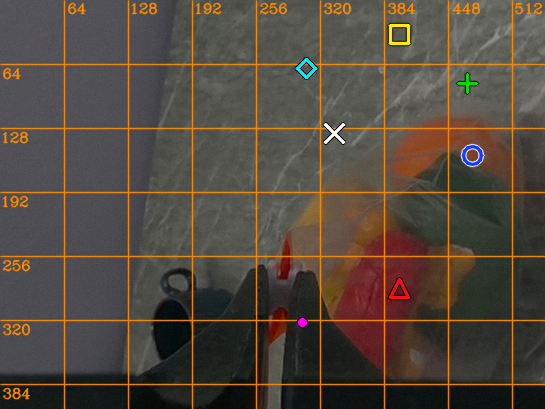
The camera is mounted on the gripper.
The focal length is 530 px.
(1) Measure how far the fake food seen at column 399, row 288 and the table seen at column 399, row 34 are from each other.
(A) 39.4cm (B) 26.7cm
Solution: B
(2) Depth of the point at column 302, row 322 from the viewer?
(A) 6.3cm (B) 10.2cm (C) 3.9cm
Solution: B
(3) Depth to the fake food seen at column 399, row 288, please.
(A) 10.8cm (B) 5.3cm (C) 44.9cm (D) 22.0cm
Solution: D
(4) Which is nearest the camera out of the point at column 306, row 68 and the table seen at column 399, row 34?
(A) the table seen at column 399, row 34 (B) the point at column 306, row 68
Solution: A
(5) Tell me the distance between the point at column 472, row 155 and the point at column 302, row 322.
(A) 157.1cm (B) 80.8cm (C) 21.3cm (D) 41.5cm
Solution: C
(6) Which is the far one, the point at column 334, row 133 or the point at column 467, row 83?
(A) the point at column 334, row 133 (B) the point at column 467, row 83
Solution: A
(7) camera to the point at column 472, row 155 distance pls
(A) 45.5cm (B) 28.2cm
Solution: B
